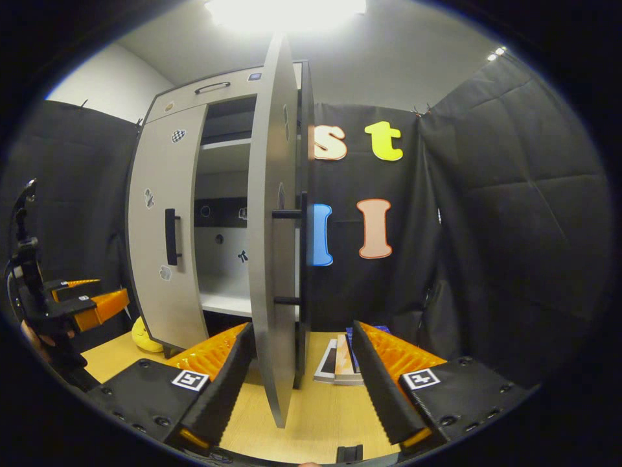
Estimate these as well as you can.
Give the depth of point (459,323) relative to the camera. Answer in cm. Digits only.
61.5
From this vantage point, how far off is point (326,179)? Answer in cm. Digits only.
87.2
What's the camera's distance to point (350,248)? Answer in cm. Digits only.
88.8
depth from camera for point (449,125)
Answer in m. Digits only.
0.589
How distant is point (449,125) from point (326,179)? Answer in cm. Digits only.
61.7
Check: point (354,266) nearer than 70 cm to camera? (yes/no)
No.
